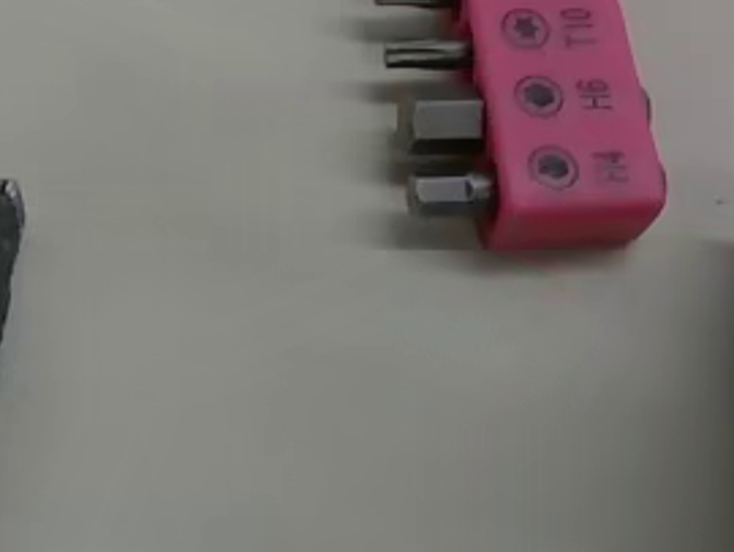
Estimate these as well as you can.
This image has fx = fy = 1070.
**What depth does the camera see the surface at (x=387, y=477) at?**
9 cm

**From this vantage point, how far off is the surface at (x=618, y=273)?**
10 cm

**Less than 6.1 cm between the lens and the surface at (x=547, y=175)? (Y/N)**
N

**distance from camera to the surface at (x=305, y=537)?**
9 cm

